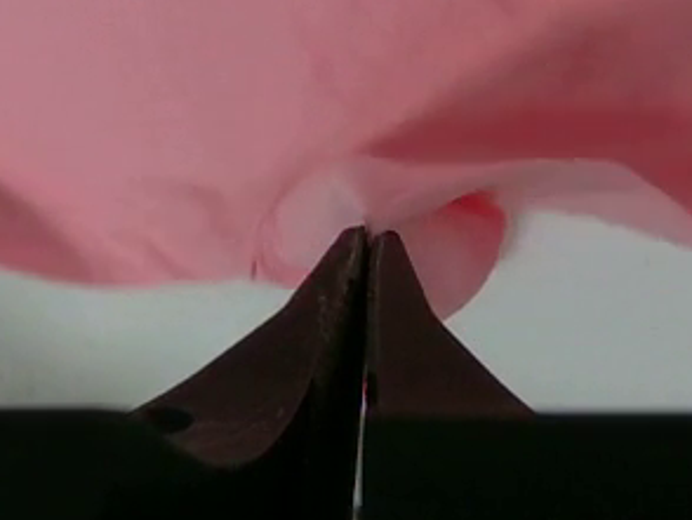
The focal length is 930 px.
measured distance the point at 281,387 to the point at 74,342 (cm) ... 45.0
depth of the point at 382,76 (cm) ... 27.2
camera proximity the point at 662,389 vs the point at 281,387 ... point at 281,387
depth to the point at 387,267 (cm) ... 12.7
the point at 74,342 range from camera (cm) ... 51.5
